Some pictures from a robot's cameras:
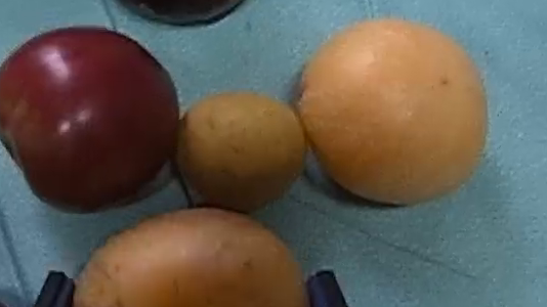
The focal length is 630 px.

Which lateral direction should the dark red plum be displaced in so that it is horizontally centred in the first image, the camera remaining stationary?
right
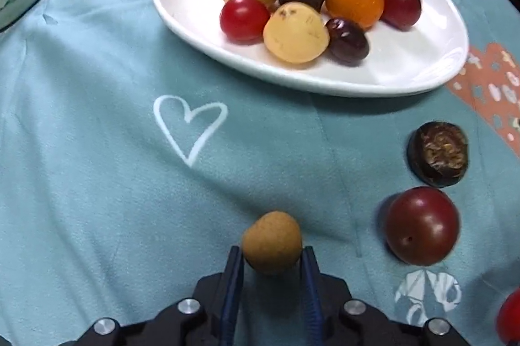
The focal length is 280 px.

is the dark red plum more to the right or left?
right
